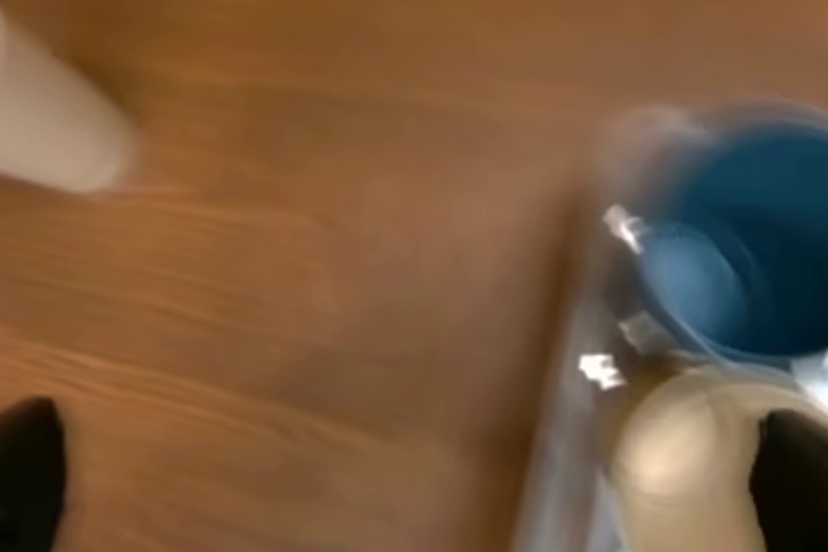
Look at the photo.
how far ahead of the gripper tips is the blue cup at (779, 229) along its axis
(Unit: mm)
around 173 millimetres
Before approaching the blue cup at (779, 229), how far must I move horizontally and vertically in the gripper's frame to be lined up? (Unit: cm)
right: 14.0 centimetres, down: 7.0 centimetres
